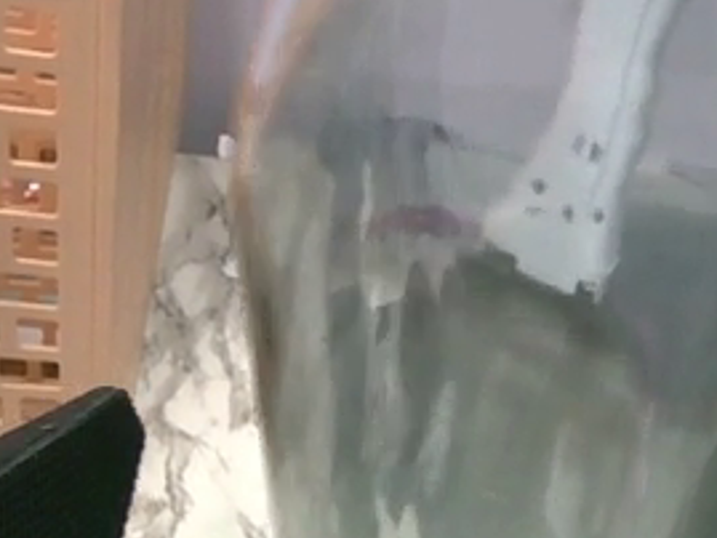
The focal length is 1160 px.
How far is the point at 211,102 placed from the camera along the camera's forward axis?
2.562 feet

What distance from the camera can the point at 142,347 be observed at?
612 millimetres

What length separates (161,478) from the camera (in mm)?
552

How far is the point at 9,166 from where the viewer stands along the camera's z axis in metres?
0.38

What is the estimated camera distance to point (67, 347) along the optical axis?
43.6cm

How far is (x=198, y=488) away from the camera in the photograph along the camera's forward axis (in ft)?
1.81

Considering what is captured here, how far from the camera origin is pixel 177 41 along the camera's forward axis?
0.62m

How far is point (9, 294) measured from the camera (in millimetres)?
419
